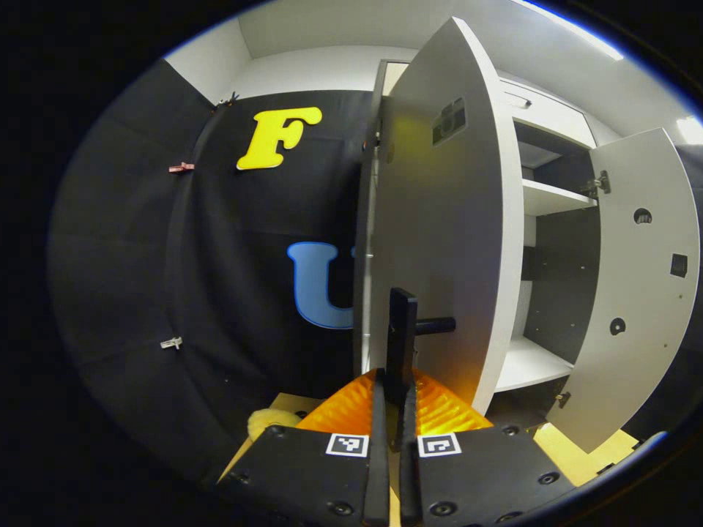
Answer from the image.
[INFO] the spot at pixel (237,301) distance from lens: 75 cm
[INFO] closer to camera (the spot at pixel (470,418) vs the spot at pixel (321,196)): the spot at pixel (470,418)
[INFO] the spot at pixel (321,196) to the spot at pixel (452,416) straight line: 74 cm
[INFO] the spot at pixel (221,353) depth from viewpoint: 77 cm
